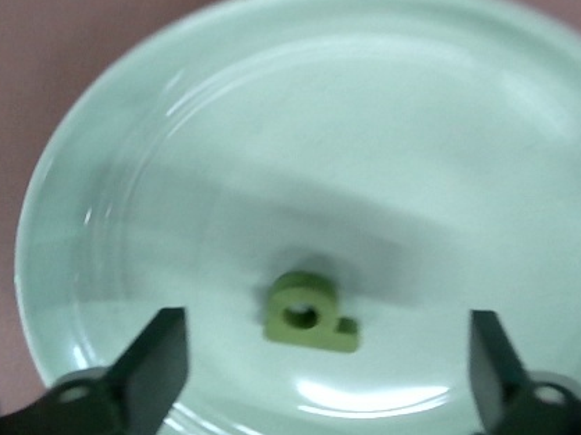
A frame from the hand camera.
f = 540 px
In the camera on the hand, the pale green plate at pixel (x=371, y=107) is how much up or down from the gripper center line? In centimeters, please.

7.3 up

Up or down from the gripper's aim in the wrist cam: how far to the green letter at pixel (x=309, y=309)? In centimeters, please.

0.7 up

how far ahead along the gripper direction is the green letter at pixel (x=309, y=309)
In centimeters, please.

1.2

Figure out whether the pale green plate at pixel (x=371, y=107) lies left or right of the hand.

right

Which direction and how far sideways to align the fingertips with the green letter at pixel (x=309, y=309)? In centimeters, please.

0.7 to the left

